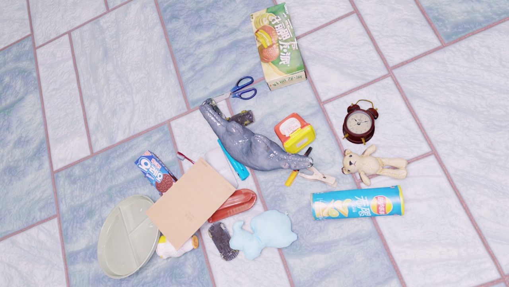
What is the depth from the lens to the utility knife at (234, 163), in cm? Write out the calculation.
Edge pixels: (217, 139), (245, 179)
Real span parallel to the image plane ≈ 13.7 cm
Apparent span = sqrt((245 - 217)^2 + (179 - 139)^2) = 49 px
Focal length ≈ 360 px
Distance from the camera = focal length * real span / apparent span = 360 * 13.7 / 49 = 100.7 cm
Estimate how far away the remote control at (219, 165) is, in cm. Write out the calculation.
Edge pixels: (211, 150), (236, 188)
Real span parallel to the image plane ≈ 12.9 cm
Apparent span = sqrt((236 - 211)^2 + (188 - 150)^2) = 45 px
Distance from the camera = focal length * real span / apparent span = 360 * 12.9 / 45 = 103.2 cm
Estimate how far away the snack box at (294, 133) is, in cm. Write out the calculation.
Edge pixels: (283, 147), (311, 125)
Real span parallel to the image plane ≈ 9.4 cm
Apparent span = sqrt((311 - 283)^2 + (147 - 125)^2) = 36 px
Distance from the camera = focal length * real span / apparent span = 360 * 9.4 / 36 = 94.0 cm
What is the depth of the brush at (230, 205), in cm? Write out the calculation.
Edge pixels: (207, 220), (255, 202)
Real span parallel to the image plane ≈ 13.5 cm
Apparent span = sqrt((255 - 207)^2 + (220 - 202)^2) = 51 px
Distance from the camera = focal length * real span / apparent span = 360 * 13.5 / 51 = 95.3 cm
